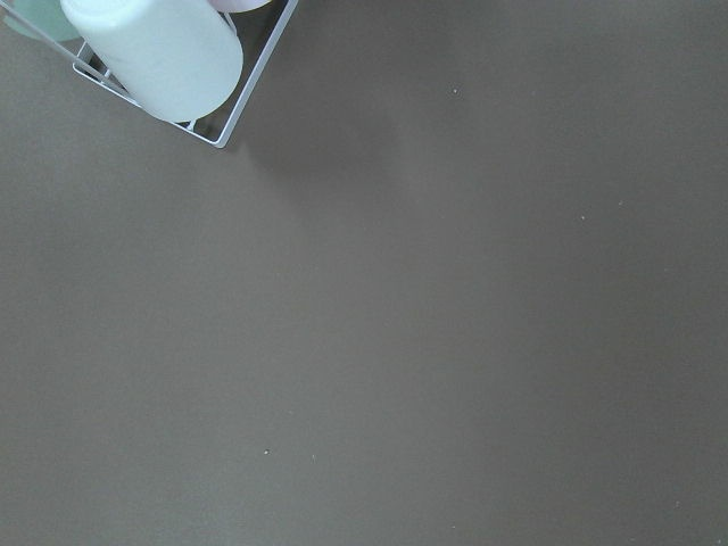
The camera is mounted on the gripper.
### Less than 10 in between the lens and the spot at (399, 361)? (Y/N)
N

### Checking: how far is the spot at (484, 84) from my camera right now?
approximately 16.3 in

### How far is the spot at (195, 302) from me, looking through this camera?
approximately 16.8 in

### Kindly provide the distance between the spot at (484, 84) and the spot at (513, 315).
approximately 7.2 in

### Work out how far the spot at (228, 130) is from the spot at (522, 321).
approximately 10.9 in

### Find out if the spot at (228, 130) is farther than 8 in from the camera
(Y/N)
Y

